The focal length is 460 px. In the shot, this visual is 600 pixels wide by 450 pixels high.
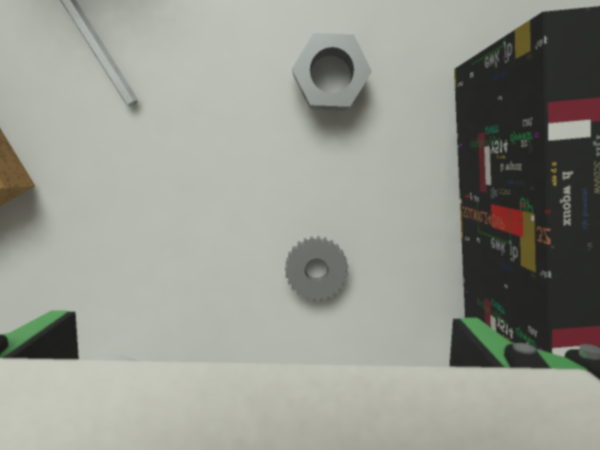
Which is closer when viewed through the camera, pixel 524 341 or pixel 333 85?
pixel 524 341

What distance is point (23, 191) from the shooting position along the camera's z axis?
232mm

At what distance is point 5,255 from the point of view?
9.47 inches

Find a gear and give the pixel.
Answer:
[320,283]

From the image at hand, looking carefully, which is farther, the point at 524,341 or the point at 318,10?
the point at 318,10

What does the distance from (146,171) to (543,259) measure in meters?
0.18

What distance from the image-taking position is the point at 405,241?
9.33 inches

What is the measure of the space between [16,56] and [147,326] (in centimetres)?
15.2

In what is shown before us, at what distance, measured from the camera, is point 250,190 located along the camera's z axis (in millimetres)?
234

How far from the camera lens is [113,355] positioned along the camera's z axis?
9.68 inches

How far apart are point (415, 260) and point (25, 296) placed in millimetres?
208

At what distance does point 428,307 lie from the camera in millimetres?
241

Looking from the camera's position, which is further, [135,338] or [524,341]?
[135,338]

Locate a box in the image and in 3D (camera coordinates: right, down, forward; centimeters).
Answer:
(535, 181), at (7.9, -1.5, 15.4)

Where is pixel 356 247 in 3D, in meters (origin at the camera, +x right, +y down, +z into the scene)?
(0.029, 0.012, 0.238)

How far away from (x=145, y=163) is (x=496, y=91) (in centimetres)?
16.7

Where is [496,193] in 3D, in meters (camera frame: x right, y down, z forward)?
(0.080, -0.013, 0.186)

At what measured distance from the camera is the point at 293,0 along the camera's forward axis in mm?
222

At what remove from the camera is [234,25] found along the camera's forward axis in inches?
8.81

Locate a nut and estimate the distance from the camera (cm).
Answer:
(341, 51), 21.2 cm
